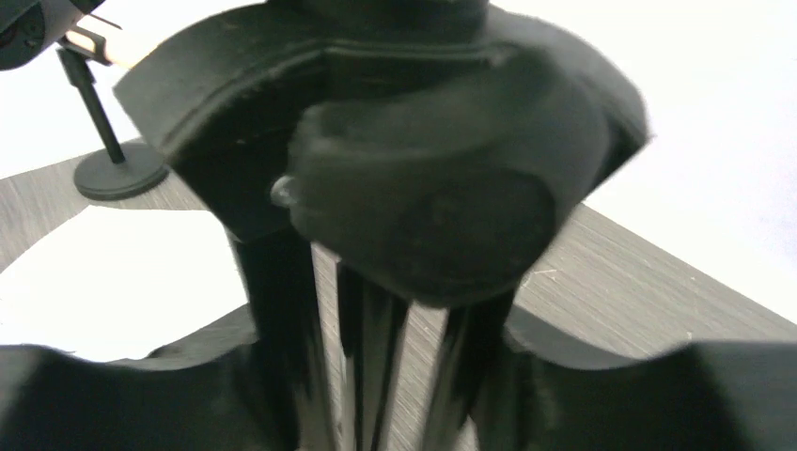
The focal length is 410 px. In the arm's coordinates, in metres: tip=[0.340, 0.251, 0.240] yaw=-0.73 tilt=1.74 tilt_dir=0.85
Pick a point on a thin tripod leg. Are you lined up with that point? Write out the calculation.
Thin tripod leg: pixel (474, 324)
Where the gripper would land, going straight down: below the picture
Gap right in the picture ≈ 0.016 m
Gap up in the picture ≈ -0.051 m, after correcting for the viewing angle (in raw pixels, the point is above the landing spot)
Picture right, in the arm's axes = (cos(yaw), sin(yaw)) = (cos(-0.73), sin(-0.73)) = (0.745, -0.667)
Picture up, in the arm's axes = (-sin(yaw), cos(yaw)) = (0.667, 0.745)
Move = gap right * picture right + gap up * picture up = 0.016 * (0.745, -0.667) + (-0.051) * (0.667, 0.745) = (-0.022, -0.049) m
New position = tip + move = (0.340, 0.251) + (-0.022, -0.049) = (0.318, 0.202) m
Length of the move = sqrt((-0.022)^2 + (-0.049)^2) = 0.054 m
Lined up (within 0.02 m)? 0.054 >= 0.02, so no
